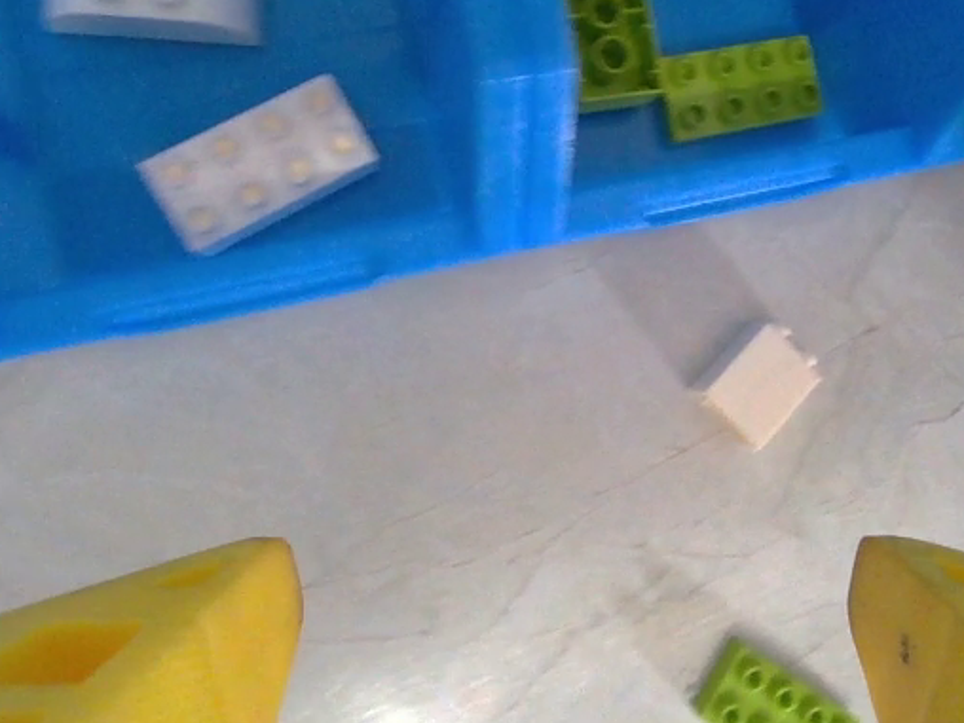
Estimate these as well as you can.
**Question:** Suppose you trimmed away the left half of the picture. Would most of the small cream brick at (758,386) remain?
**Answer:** Yes

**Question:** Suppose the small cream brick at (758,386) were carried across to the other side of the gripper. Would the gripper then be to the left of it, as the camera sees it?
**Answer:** No

